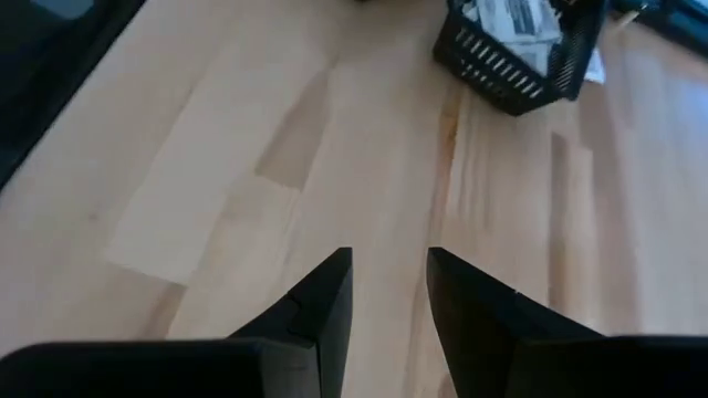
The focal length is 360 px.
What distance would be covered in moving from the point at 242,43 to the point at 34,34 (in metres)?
0.109

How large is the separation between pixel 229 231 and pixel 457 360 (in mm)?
149

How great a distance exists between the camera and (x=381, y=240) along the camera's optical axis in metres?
0.223

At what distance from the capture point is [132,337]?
166 millimetres

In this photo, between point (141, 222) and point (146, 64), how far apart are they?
0.319 feet

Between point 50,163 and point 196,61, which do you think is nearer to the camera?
point 50,163

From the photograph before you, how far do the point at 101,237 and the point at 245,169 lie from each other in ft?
0.257

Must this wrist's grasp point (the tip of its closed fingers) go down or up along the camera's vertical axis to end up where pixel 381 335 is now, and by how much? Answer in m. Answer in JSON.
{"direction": "down", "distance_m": 0.059}

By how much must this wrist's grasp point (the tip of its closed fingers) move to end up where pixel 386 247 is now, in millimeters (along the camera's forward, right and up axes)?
(114, 5, -11)

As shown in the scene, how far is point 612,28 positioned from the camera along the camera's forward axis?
400mm

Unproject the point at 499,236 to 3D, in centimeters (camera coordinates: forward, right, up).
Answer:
(25.4, 9.7, -2.6)

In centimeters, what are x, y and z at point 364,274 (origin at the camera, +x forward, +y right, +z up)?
(21.3, 0.1, -4.5)

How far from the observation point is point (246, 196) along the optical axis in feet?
0.673

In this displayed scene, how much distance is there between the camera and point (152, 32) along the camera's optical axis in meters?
0.219

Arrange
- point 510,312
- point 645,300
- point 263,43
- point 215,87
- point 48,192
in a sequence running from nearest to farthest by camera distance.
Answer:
point 510,312 < point 48,192 < point 215,87 < point 263,43 < point 645,300

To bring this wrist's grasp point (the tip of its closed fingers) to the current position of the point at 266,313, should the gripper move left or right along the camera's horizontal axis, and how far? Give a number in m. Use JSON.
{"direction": "left", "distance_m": 0.028}

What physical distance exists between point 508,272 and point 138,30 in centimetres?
28.4

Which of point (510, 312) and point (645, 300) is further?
point (645, 300)

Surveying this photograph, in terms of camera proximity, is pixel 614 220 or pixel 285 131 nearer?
pixel 285 131

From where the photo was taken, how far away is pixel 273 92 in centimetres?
23.3

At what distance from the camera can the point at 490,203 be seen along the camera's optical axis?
0.261m

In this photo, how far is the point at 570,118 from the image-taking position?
0.323m

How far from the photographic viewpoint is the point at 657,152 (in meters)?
0.351

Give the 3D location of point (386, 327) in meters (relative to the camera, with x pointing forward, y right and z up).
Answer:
(0.206, 0.014, -0.074)

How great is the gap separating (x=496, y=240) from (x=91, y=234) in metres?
0.241

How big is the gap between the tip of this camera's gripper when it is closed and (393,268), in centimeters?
11.4

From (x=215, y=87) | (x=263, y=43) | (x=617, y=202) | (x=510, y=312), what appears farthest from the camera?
(x=617, y=202)
